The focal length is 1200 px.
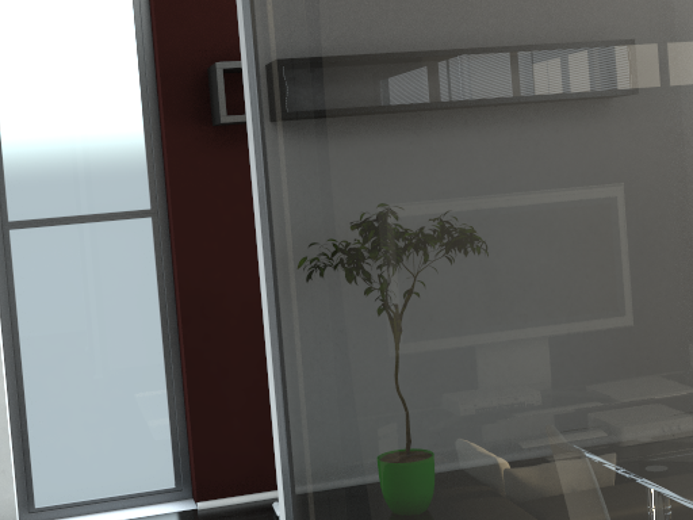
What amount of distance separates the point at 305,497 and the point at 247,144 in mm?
4566

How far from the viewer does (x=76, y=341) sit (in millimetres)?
6353

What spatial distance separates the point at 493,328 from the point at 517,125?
0.60 ft

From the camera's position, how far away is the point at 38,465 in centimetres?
634

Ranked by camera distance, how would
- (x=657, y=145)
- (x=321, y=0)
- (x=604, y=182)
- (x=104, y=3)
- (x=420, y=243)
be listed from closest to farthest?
(x=657, y=145)
(x=604, y=182)
(x=420, y=243)
(x=321, y=0)
(x=104, y=3)

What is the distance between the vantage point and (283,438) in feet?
6.44

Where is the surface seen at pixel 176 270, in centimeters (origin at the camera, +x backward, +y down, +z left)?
(-625, 5, 88)

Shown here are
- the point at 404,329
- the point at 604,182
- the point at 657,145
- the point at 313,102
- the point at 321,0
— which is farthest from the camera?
the point at 313,102

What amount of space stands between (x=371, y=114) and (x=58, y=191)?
5.23 m

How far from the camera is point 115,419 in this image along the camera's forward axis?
6425 millimetres

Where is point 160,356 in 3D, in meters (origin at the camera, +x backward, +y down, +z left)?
(-6.47, 0.52, 0.99)

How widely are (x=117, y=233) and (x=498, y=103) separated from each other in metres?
5.60

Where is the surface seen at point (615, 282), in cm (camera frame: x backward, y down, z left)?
(-77, 1, -17)

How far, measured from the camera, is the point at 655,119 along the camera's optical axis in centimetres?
70

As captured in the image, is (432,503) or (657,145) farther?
(432,503)

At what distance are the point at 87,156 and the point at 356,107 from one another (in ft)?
17.0

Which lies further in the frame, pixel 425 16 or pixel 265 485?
pixel 265 485

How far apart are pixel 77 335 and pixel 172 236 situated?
723 mm

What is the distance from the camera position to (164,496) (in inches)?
256

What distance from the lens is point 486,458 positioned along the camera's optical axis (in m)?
1.04

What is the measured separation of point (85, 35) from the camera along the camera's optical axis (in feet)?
20.6

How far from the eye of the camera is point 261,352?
6380 millimetres

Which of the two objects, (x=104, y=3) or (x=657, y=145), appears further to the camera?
(x=104, y=3)
